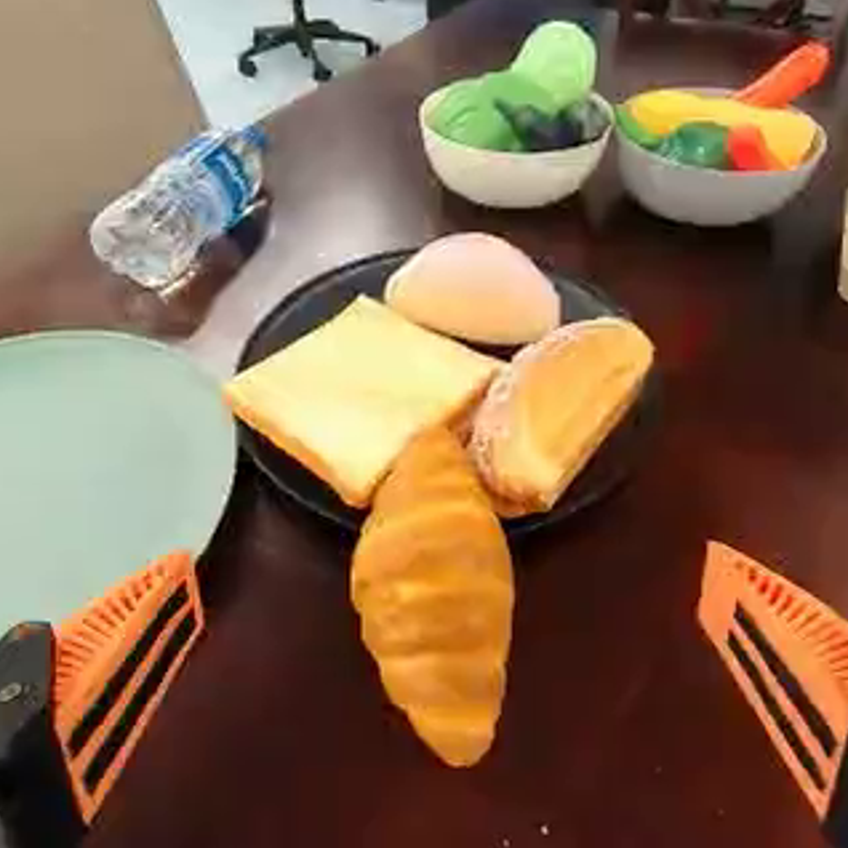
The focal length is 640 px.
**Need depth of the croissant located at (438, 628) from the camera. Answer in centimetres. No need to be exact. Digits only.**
24

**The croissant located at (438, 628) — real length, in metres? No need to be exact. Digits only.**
0.13

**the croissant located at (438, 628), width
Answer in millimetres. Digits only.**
65

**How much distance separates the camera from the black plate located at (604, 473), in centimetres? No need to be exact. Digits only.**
34

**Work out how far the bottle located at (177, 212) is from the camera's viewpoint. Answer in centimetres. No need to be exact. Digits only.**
47

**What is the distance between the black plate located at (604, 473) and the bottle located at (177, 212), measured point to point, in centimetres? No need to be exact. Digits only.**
36

